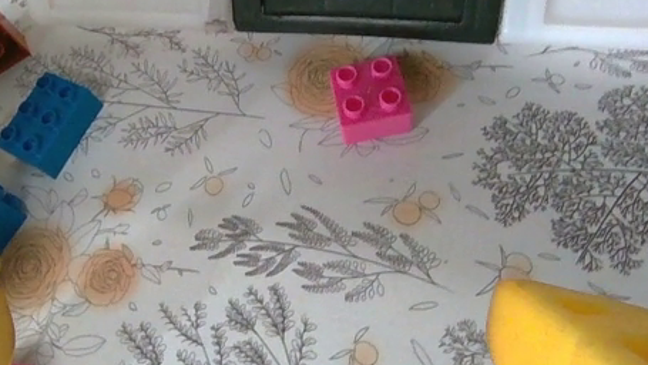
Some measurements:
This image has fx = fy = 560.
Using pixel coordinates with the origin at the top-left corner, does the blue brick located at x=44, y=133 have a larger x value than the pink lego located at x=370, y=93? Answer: No
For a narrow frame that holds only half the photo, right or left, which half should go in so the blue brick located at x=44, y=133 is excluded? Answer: Right
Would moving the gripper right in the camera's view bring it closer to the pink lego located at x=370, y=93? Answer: Yes
